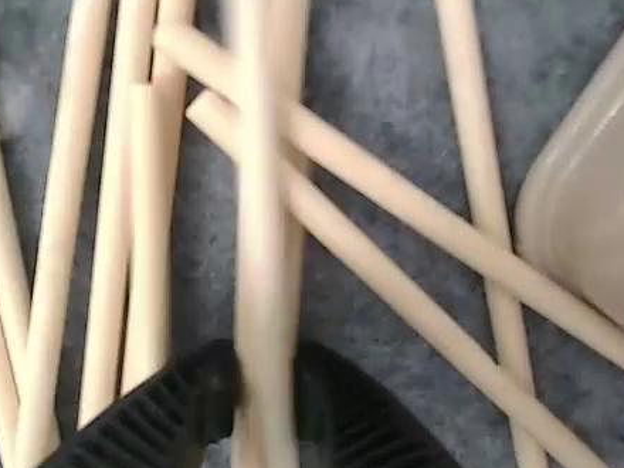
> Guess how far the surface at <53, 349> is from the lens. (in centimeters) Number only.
11.7
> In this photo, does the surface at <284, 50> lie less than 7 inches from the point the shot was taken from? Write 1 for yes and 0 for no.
1
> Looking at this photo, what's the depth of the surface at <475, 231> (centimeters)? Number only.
11.3
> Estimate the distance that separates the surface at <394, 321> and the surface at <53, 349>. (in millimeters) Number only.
64
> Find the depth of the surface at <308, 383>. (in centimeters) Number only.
11.1
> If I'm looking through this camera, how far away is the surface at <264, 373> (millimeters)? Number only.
111
